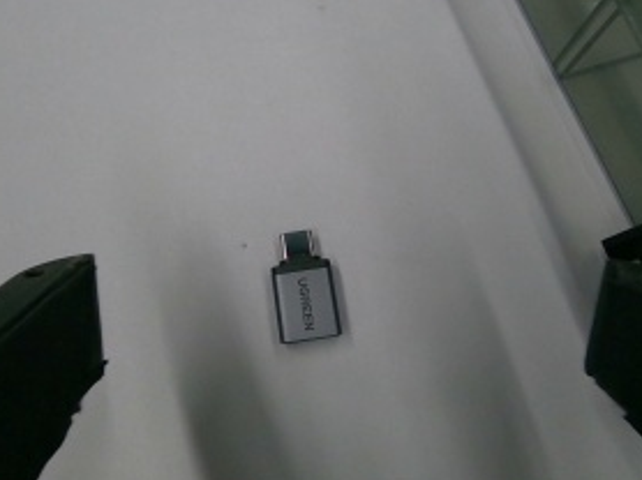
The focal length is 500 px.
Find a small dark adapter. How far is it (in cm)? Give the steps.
Pixel: (308, 319)
Edges: (294, 231), (311, 339)
Size in the image = √((311 - 294)² + (339 - 231)²) = 109 px
Real size ≈ 2.6 cm
Depth = focal length × real size / size in the image = 500 × 2.6 / 109 = 11.9 cm
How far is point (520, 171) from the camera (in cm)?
13.1
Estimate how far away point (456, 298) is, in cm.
12.3
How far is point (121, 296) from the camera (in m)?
0.126
